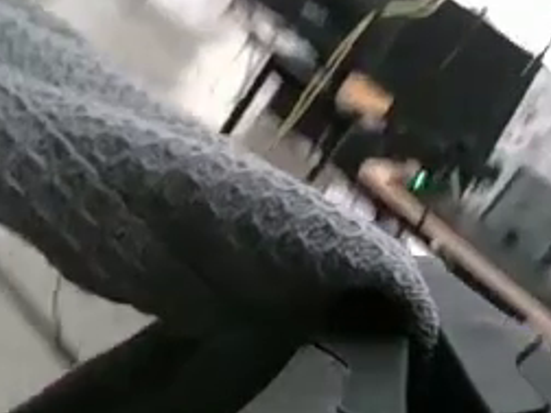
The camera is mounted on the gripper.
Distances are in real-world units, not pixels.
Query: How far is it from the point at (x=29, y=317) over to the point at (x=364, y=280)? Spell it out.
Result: two thousand five hundred thirty-nine millimetres
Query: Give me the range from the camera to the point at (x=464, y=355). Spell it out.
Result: seventy-two millimetres
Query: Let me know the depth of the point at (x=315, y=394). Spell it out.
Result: sixty-five millimetres
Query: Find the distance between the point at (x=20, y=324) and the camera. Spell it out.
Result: two thousand four hundred three millimetres
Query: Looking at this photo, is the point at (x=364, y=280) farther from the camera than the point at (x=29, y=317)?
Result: nope
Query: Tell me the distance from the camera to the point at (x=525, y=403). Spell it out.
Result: sixty-two millimetres
